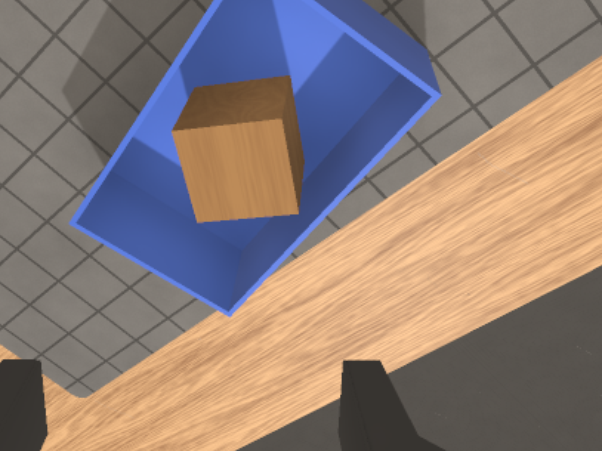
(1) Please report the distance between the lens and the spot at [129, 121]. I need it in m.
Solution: Estimated at 0.361 m.
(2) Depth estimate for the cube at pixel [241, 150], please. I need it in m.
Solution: Roughly 0.301 m.
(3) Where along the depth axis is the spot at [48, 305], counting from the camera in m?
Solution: It's roughly 0.453 m from the lens.
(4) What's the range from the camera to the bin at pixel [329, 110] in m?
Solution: The camera is 0.346 m from the bin at pixel [329, 110].
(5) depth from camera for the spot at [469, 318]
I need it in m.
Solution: Maybe 0.434 m.
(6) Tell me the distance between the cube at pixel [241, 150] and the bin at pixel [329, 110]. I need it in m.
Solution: Just about 0.069 m.
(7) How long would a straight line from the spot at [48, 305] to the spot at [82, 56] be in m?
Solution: That's roughly 0.201 m.
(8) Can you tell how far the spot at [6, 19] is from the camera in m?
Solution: 0.328 m.
